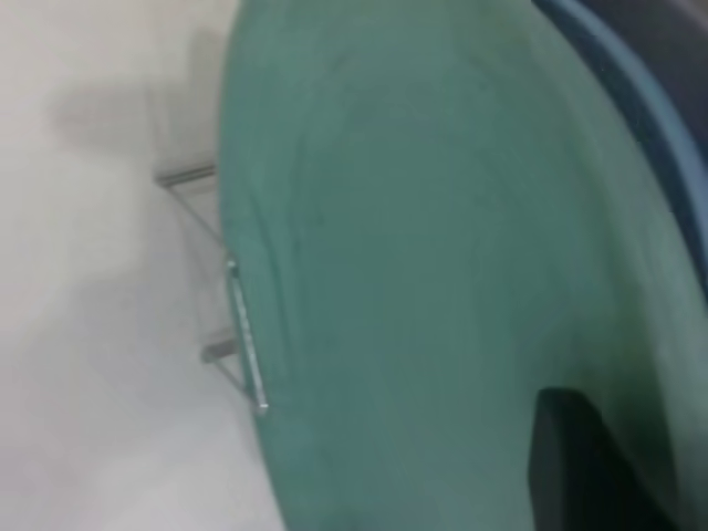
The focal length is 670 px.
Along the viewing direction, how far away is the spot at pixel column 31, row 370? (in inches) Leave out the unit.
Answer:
11.9
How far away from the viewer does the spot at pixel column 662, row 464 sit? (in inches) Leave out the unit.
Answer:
4.5
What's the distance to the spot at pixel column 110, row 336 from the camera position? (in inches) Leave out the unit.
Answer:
12.3
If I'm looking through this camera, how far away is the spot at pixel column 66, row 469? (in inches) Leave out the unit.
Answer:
12.5
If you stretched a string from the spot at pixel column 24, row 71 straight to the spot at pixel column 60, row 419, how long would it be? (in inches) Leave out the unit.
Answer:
6.1
